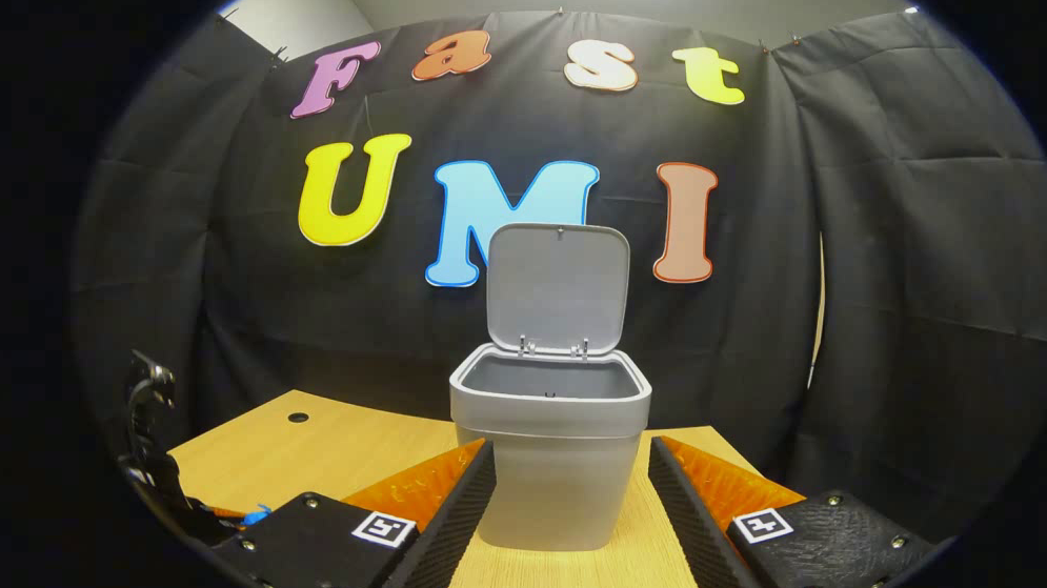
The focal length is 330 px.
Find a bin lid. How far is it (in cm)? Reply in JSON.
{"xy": [555, 263], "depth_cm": 44.4}
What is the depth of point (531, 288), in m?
0.451
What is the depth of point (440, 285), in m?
0.643
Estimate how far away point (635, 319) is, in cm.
71.5
